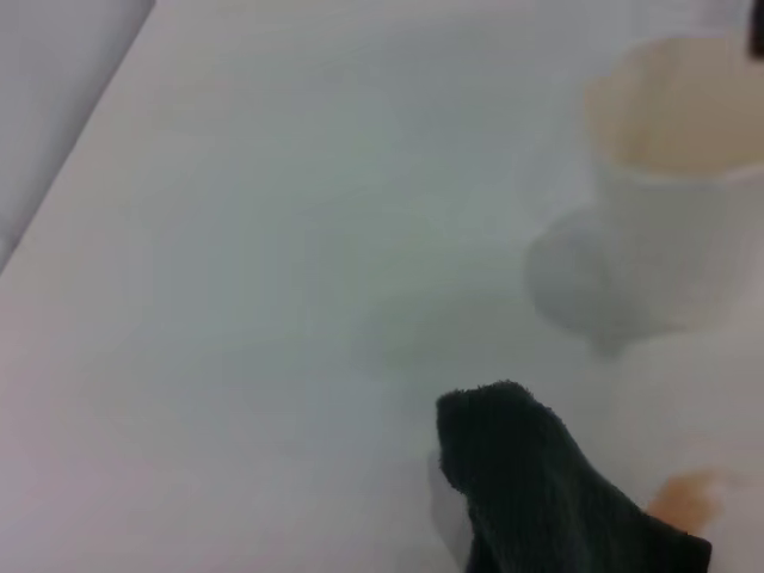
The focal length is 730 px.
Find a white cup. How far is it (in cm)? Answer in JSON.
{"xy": [669, 197], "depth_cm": 20.8}
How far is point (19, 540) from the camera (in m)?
0.286
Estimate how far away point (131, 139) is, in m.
0.457
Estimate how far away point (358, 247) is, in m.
0.339
